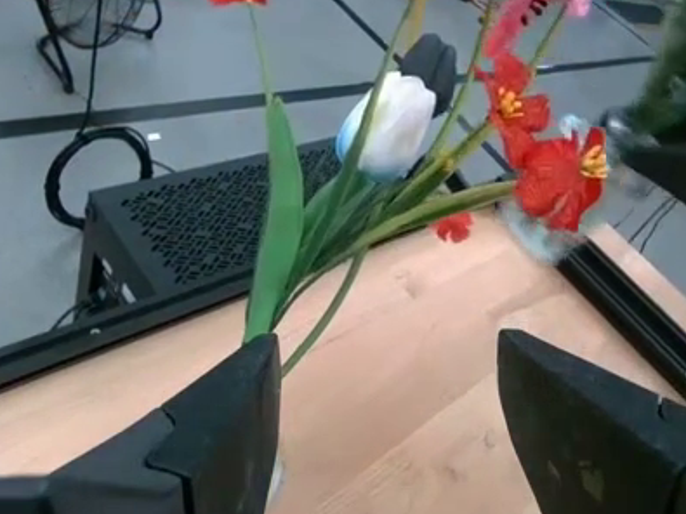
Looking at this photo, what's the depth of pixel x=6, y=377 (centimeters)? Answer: Approx. 32.7 centimeters.
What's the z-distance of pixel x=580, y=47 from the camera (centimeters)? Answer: Approx. 395.8 centimeters.
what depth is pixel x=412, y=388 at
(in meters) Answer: Approx. 0.461 meters.
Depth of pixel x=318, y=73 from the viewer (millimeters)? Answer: Approx. 2373 millimeters.
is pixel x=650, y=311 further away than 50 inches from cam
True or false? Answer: False.
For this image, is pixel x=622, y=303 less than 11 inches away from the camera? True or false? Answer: False.
